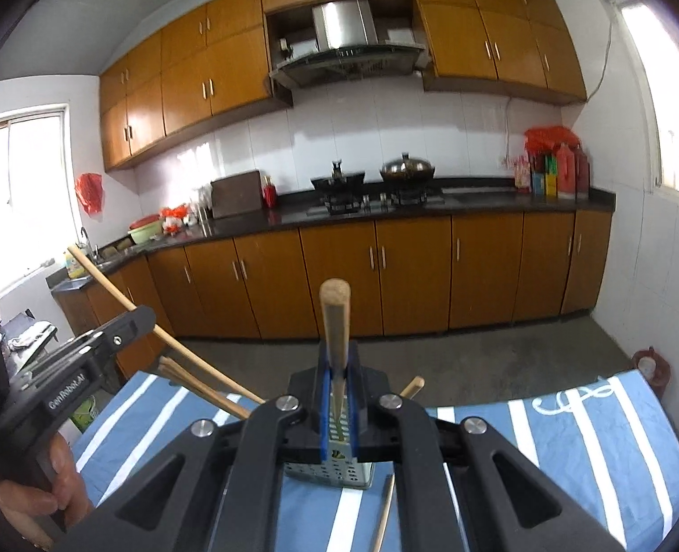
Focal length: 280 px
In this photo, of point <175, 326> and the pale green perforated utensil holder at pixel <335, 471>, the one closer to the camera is the pale green perforated utensil holder at pixel <335, 471>.
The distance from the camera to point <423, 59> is 1.13 m.
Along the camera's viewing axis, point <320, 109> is 1.59 m out.
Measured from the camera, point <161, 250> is 1.50 m away.
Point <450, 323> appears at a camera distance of 1.47 m.
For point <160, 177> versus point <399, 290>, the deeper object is point <160, 177>.
